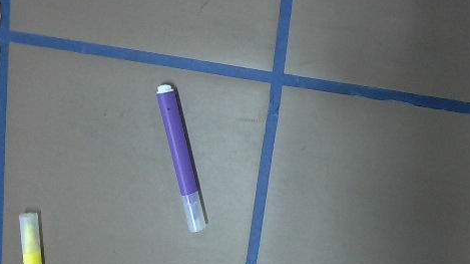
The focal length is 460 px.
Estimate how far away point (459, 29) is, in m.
0.392
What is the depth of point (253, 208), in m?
0.428
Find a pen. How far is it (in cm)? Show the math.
Position in the image: (166, 96)
Edges: (164, 85), (199, 230)
Size in the image = √((199 − 164)² + (230 − 85)²) = 149 px
Actual size ≈ 13.5 cm
Distance from the camera = focal length × actual size ÷ size in the image = 460 × 13.5 ÷ 149 = 41.7 cm
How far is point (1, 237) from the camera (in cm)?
44.3
